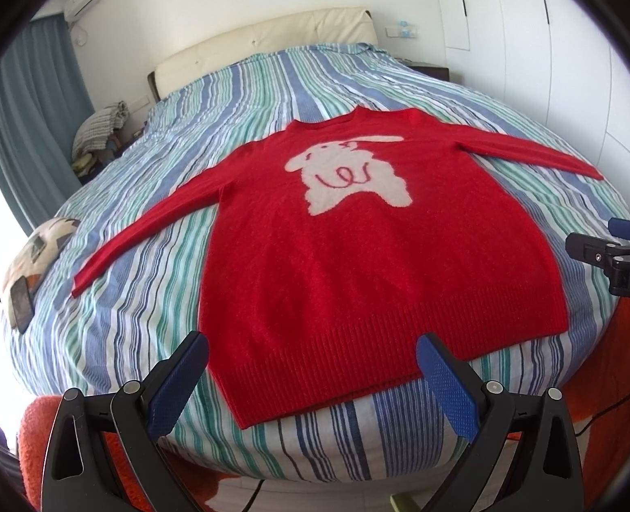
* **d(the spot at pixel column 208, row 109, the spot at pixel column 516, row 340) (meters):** 1.492
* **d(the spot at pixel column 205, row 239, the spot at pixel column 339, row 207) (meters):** 0.163
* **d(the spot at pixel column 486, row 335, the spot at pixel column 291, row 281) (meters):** 0.166
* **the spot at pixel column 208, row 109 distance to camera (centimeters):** 110.8
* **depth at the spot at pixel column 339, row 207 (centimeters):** 26.1
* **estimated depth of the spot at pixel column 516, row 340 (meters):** 0.143
